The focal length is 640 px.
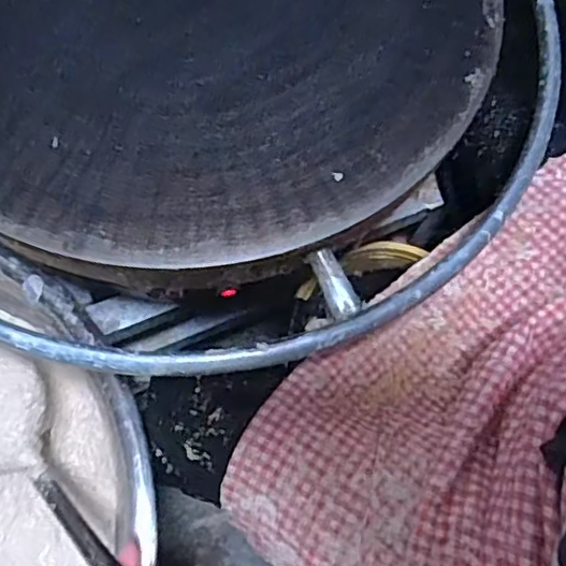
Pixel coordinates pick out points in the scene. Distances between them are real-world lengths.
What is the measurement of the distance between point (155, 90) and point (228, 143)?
8.1 cm

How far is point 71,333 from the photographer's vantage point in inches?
24.04

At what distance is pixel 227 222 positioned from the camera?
48.2 centimetres

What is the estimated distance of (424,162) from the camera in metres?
0.508

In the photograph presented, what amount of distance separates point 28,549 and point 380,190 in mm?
480

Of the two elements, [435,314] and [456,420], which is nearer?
[456,420]

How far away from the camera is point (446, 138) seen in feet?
1.691

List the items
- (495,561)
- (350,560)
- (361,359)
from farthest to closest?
1. (361,359)
2. (350,560)
3. (495,561)

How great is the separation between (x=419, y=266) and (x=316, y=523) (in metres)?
0.249

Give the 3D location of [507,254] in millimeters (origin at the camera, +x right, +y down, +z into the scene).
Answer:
(212, -30, 608)

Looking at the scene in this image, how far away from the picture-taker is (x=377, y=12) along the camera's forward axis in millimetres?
546

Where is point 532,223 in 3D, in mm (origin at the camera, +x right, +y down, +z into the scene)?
(234, -58, 602)

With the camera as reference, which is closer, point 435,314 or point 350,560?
point 350,560

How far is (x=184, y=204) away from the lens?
48.5 cm

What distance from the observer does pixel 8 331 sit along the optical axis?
1.567 feet

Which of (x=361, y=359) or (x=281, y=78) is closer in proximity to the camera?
(x=281, y=78)

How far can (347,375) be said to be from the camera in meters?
0.569

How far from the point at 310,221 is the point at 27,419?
0.315m

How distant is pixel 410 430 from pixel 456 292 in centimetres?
14.3

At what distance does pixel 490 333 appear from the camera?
60.4 centimetres

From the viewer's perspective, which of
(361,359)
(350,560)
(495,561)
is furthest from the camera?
(361,359)

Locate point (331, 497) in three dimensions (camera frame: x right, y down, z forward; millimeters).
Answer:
(35, 155, 494)

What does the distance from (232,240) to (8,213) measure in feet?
0.561
